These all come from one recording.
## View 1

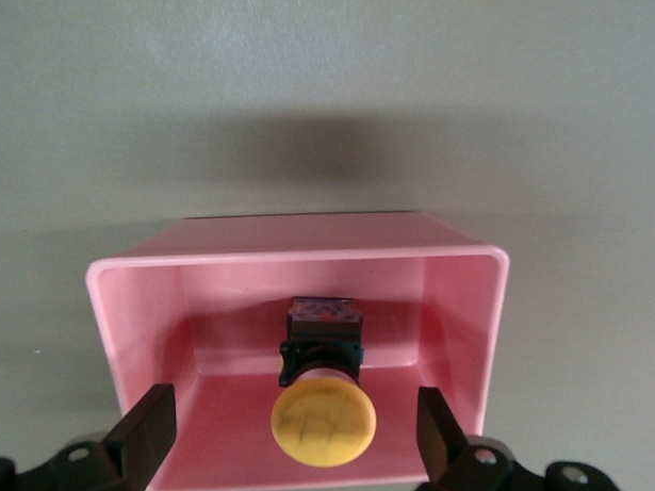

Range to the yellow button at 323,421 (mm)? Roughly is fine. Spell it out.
one hundred forty-eight millimetres
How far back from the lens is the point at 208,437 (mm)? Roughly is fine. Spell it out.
one hundred ninety-seven millimetres
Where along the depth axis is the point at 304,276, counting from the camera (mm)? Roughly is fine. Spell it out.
two hundred eighteen millimetres
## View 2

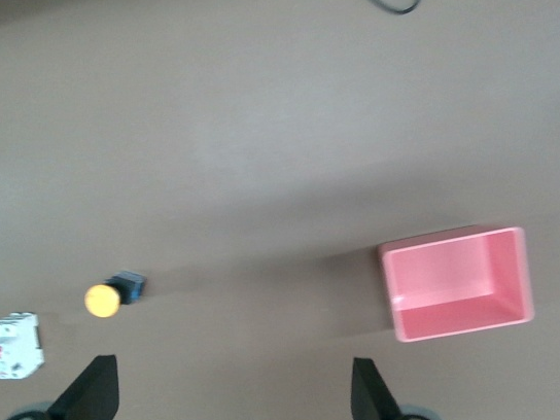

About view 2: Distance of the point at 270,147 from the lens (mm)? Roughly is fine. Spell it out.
five hundred one millimetres
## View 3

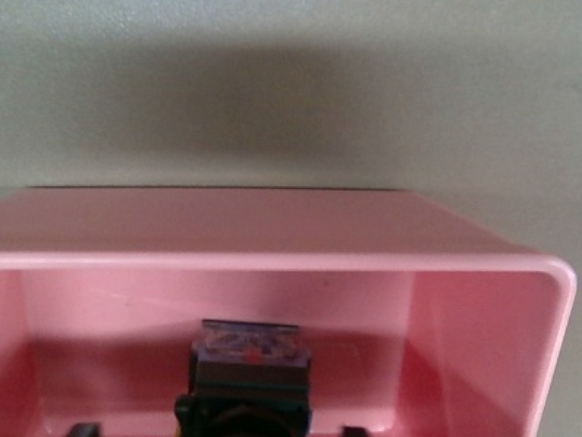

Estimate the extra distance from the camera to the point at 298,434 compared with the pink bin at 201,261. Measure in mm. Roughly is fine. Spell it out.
thirty-eight millimetres
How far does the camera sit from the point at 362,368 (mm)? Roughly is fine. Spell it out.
two hundred one millimetres
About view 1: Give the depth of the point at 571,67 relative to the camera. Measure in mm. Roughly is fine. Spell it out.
one hundred ninety-one millimetres
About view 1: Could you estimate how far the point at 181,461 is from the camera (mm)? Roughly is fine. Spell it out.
one hundred eighty-five millimetres
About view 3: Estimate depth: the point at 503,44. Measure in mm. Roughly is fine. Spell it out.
one hundred seventy millimetres
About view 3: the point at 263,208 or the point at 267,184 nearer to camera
the point at 263,208
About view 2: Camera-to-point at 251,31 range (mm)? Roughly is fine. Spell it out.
four hundred eighty-six millimetres
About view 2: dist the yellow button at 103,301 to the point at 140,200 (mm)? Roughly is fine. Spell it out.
one hundred thirty-seven millimetres
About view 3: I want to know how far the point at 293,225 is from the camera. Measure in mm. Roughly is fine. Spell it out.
one hundred thirty-five millimetres
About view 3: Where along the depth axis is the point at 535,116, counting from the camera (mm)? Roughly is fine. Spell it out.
one hundred seventy-eight millimetres
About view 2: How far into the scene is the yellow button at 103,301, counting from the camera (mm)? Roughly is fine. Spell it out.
four hundred fifty millimetres
